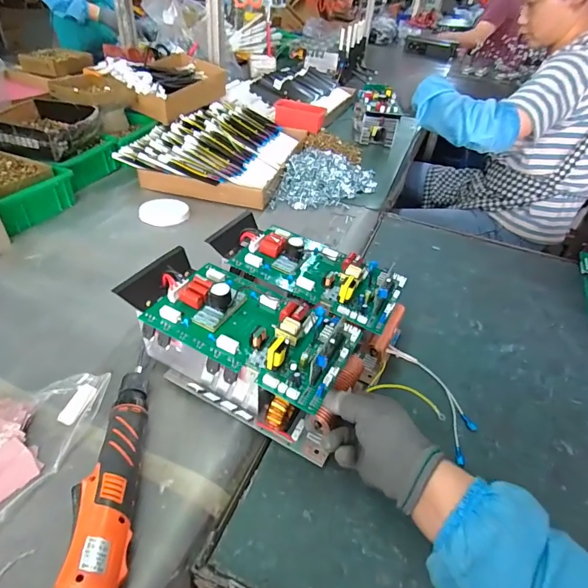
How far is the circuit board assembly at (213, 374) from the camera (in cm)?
48.3
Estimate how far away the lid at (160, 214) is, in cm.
83.5
